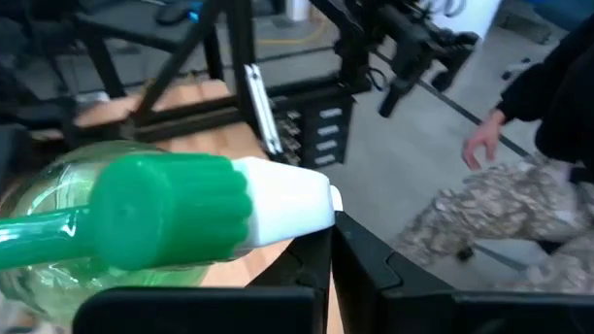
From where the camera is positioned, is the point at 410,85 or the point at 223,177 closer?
the point at 223,177

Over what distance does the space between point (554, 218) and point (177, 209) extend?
89.8 cm

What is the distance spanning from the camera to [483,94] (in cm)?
233.5

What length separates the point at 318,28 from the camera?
3.062 meters

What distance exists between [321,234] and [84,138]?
0.576m

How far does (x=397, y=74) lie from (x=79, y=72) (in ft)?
8.155

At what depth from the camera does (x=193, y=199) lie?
6.6 centimetres

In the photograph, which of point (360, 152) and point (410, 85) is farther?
point (360, 152)

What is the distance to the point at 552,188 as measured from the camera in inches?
27.74

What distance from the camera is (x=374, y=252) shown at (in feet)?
0.239

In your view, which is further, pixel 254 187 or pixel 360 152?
pixel 360 152

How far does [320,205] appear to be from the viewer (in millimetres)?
90

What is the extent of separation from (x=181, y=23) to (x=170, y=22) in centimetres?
2.7

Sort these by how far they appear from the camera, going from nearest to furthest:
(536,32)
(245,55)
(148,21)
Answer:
(245,55) → (148,21) → (536,32)

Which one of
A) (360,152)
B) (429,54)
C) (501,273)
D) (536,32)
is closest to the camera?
(429,54)

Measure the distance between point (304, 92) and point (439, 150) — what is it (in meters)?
1.477

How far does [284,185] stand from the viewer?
83 millimetres

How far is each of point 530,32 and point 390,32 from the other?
131.01 inches

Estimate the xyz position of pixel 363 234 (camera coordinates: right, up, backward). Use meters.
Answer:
(0.018, -0.018, -0.084)

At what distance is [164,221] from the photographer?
6.3 centimetres

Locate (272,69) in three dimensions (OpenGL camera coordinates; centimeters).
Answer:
(-19.0, 75.1, -242.7)

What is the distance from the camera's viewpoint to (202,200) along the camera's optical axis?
0.221ft

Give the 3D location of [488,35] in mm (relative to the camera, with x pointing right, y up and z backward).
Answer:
(1969, 1350, -3192)
